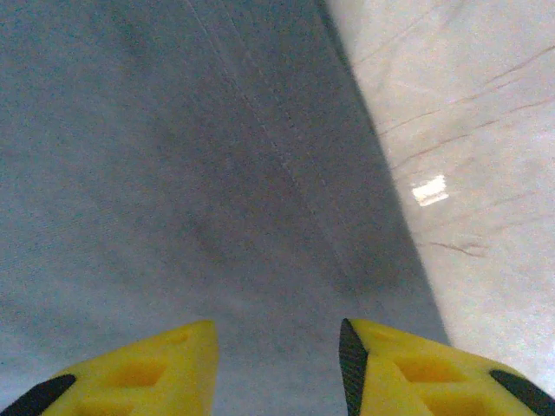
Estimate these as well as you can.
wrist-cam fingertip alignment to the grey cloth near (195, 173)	2 cm left; 4 cm up
